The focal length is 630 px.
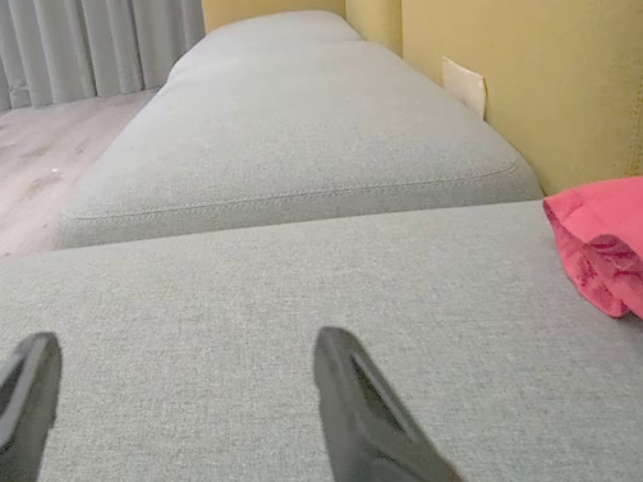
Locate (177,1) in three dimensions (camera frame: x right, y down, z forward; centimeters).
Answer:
(-82.9, -137.2, 364.1)

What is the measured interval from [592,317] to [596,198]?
8.8 cm

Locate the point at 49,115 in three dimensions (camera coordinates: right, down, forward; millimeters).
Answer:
(-1488, -706, 3314)

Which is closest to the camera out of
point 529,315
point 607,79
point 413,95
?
point 529,315

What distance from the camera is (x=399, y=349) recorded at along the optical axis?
0.307 meters

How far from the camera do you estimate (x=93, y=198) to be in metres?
0.708

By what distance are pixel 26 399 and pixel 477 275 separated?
1.054 feet

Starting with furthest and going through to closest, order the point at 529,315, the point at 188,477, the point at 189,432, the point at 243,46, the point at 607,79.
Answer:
1. the point at 243,46
2. the point at 607,79
3. the point at 529,315
4. the point at 189,432
5. the point at 188,477

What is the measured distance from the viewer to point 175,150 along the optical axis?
0.780 m

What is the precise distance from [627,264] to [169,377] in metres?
0.217

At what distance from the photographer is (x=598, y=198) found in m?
0.391

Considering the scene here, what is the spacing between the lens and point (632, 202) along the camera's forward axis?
363 mm

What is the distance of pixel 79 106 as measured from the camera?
11.508 ft

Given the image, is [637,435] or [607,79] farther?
[607,79]

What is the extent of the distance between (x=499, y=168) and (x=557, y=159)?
63mm

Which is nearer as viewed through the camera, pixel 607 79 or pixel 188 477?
pixel 188 477

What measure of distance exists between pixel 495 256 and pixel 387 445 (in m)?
0.332

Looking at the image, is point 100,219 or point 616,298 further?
point 100,219

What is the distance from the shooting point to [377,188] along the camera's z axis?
2.258ft

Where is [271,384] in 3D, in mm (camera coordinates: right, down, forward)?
(-22, 65, 283)

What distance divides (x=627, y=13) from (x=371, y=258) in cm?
36.9

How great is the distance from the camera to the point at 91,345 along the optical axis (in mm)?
316

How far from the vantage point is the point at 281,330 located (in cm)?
32.4
